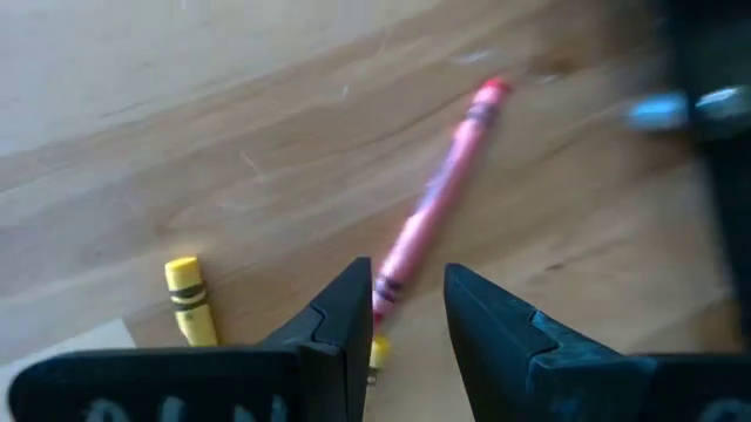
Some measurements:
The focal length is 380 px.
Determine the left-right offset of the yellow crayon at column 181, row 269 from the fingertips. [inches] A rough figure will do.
3 in to the left, more or less.
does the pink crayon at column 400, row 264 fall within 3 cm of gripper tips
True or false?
True
